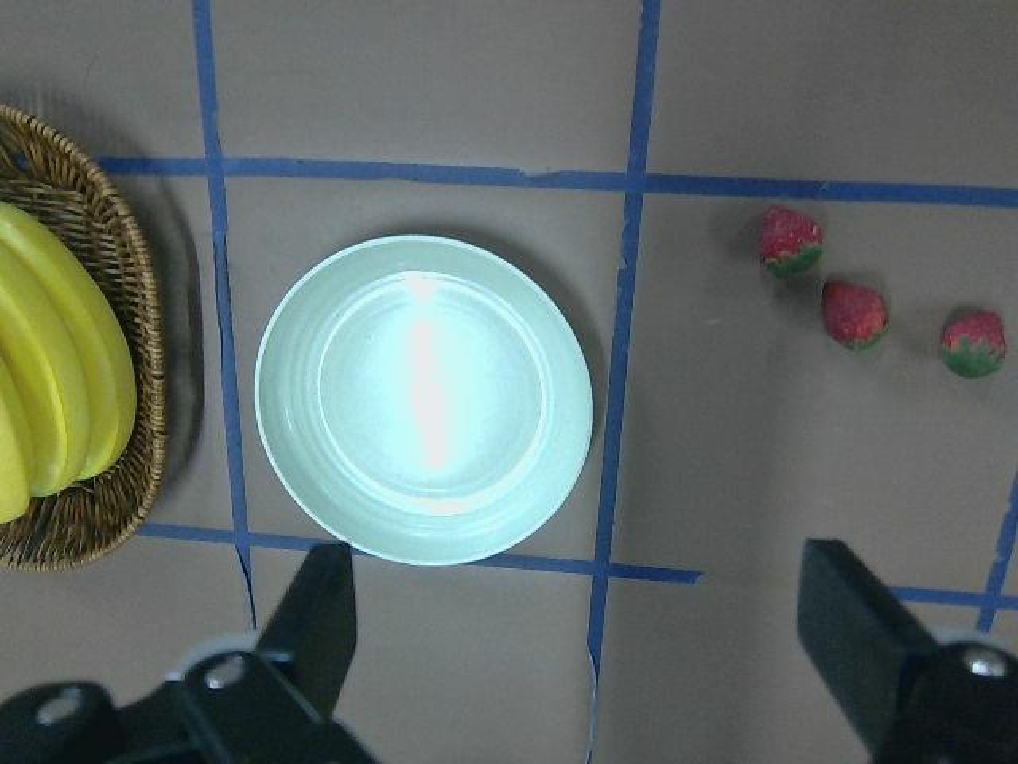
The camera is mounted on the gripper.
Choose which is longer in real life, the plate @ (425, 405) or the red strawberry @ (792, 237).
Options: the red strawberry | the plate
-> the plate
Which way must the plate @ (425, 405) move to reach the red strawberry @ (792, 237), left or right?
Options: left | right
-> right
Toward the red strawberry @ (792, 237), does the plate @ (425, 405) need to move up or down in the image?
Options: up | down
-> up
